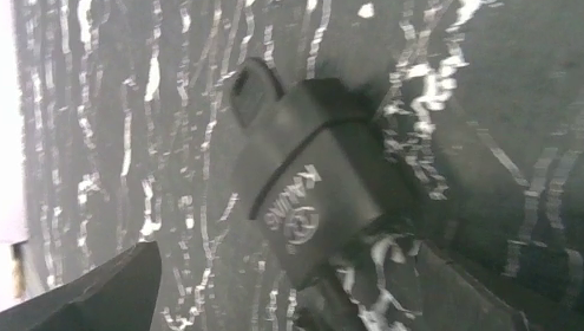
Distance of the spot at pixel (263, 44) from the lens?
20.7 cm
How far does the camera sit from the spot at pixel (53, 311)?
9.2 cm
I want the depth gap: how far behind the spot at pixel (336, 1) is the spot at pixel (46, 58)?
31.1 cm
How far from the camera would you say the spot at pixel (478, 50) is?
13.3 cm
Which is the more distant of the spot at pixel (276, 148) and the spot at pixel (7, 123)?
the spot at pixel (7, 123)
Find the distance between the spot at pixel (276, 148) and the spot at pixel (7, 123).
62.8 cm
